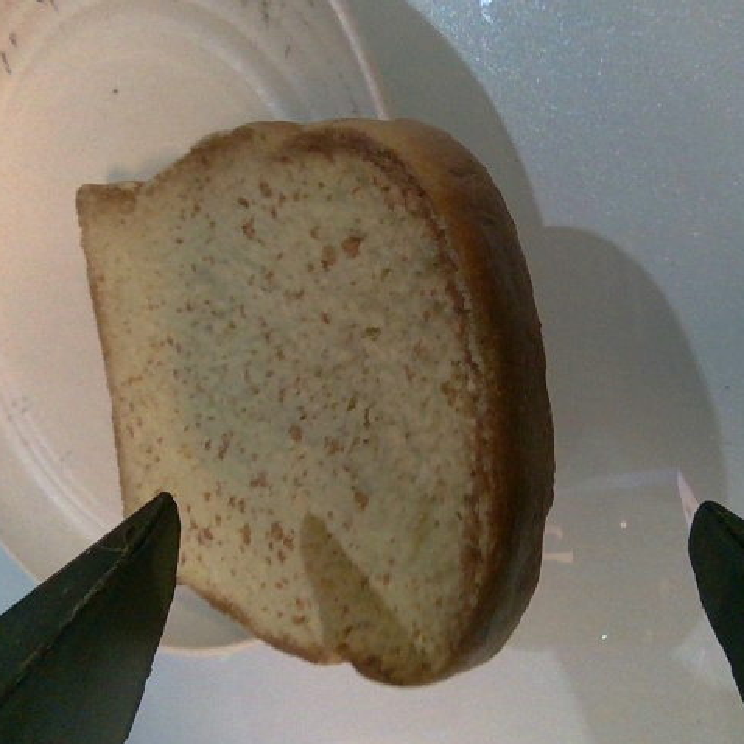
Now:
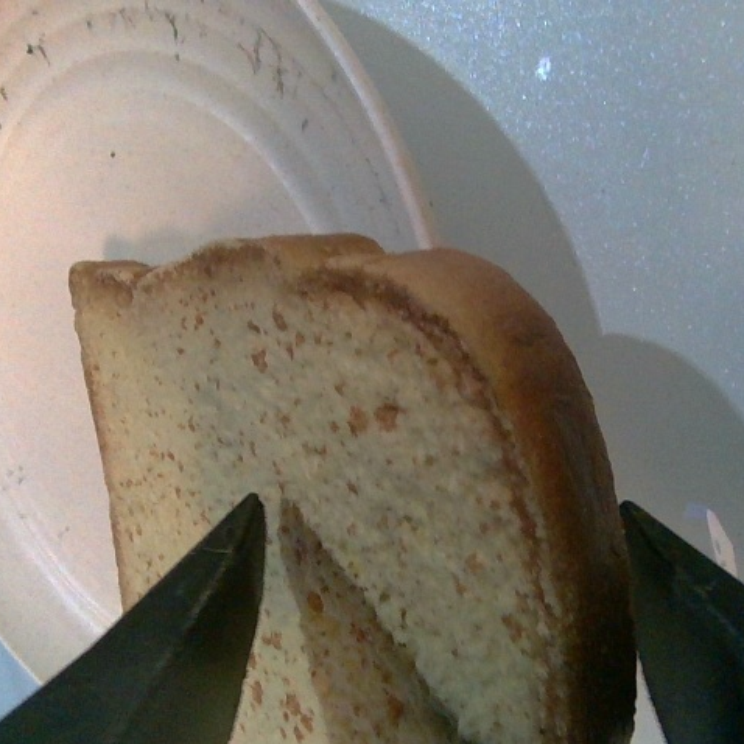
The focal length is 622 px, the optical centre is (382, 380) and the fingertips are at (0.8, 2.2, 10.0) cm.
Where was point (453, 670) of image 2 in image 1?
[406, 449]
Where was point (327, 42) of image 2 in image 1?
out of view
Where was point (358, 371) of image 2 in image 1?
[329, 213]
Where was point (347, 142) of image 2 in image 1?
[324, 62]
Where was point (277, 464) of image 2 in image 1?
[263, 317]
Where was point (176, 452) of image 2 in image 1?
[175, 335]
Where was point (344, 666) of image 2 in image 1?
[319, 480]
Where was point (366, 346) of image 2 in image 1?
[335, 190]
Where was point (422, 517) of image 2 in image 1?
[380, 324]
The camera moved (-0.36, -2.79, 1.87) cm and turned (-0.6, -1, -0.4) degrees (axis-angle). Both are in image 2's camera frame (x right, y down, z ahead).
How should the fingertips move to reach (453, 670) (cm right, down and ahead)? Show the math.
Match in image 1: (406, 449)
Lens distortion: small
Without the rotation = (406, 449) rotated by (0.6, 1, 0.4) degrees = (416, 443)
Shift in y = 443 - 670 = -227 px
Pixels from centre = 443 - 380 = 63 px
Depth = (focal length * move down - pixels from centre * move ahead) / shift = (622 * (-2.79) - 63 * 1.87) / (-227) = (-1735.38 - 117.81) / (-227) = -1853.19 / (-227) = 8.2 cm
Right of the camera = (x - centre x) * depth / focal length = (453 - 382) * 8.2 / 622 = 0.9 cm
Down from the camera = (y - centre y) * depth / focal length = (670 - 380) * 8.2 / 622 = 3.8 cm
Offset = (right, down, depth) - fingertips = (0.9, 3.8, 8.2) - (0.8, 2.2, 10.0) = (0.1, 1.6, -1.8) cm
If I closed now, would that point be between the fingertips? yes
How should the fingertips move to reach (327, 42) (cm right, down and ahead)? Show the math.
Match in image 1: out of view, so can't triangulate
Depth by eye: about 11.9 cm
Right of the camera = (x - centre x) * depth / focal length = (327 - 382) * 11.9 / 622 = -1.1 cm
Down from the camera = (y - centre y) * depth / focal length = (42 - 380) * 11.9 / 622 = -6.5 cm
Offset = (right, down, depth) - fingertips = (-1.1, -6.5, 11.9) - (0.8, 2.2, 10.0) = (-1.9, -8.7, 1.9) cm
If I closed now, would that point be between the fingertips? no
